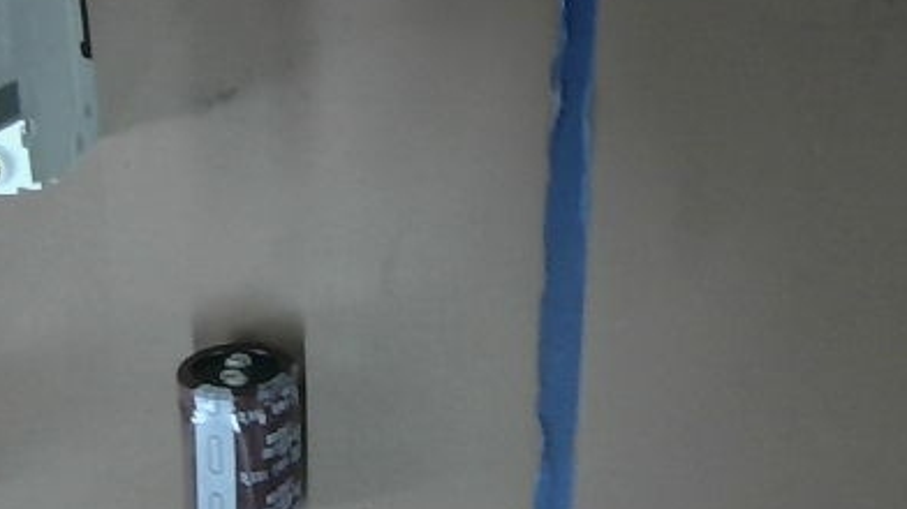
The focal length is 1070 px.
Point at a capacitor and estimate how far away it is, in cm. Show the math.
Pixel: (241, 389)
Opposite edges: (188, 463), (303, 456)
Apparent size = sqrt((303 - 188)**2 + (463 - 456)**2) = 115 px
True size ~ 3.0 cm
Distance from the camera = focal length * true size / apparent size = 1070 * 3.0 / 115 = 27.9 cm
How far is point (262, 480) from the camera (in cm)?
26.2
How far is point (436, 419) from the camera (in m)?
0.28
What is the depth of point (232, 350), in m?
0.28
